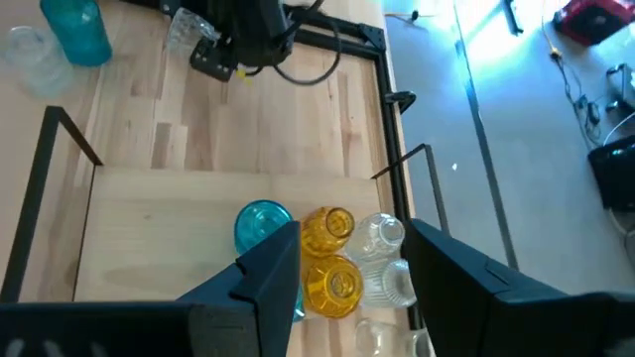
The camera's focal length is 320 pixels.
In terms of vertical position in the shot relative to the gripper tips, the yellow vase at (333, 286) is further down.
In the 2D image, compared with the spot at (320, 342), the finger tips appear higher.
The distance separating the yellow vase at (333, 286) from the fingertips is 268 mm.
